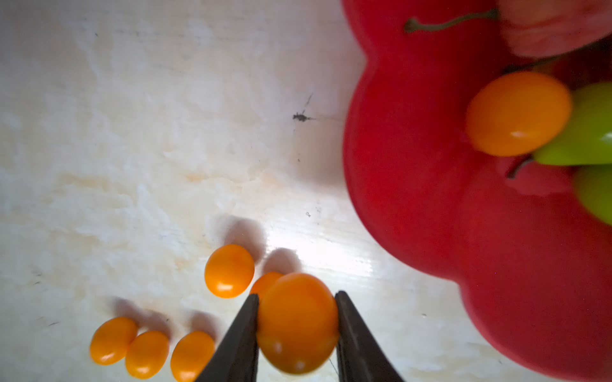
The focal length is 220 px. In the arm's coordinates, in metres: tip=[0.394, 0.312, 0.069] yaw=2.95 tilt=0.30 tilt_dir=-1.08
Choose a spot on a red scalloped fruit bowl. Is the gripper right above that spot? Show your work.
Red scalloped fruit bowl: pixel (496, 234)
Spot straight below the gripper: (296, 304)
Offset right in the image ≈ 0.093 m
Offset up in the image ≈ 0.024 m
Image right, in the arm's axes = (cos(yaw), sin(yaw)) = (cos(2.95), sin(2.95)) = (-0.982, 0.190)
Image up, in the arm's axes = (-sin(yaw), cos(yaw)) = (-0.190, -0.982)
Move = offset right × image right + offset up × image up = 0.093 × (-0.982, 0.190) + 0.024 × (-0.190, -0.982) = (-0.096, -0.006) m
Target = tip + move = (0.394, 0.312) + (-0.096, -0.006) = (0.298, 0.306) m
Distance to move = √((-0.096)² + (-0.006)²) = 0.096 m
Lined up (within 0.02 m)? 0.096 ≥ 0.02, so no
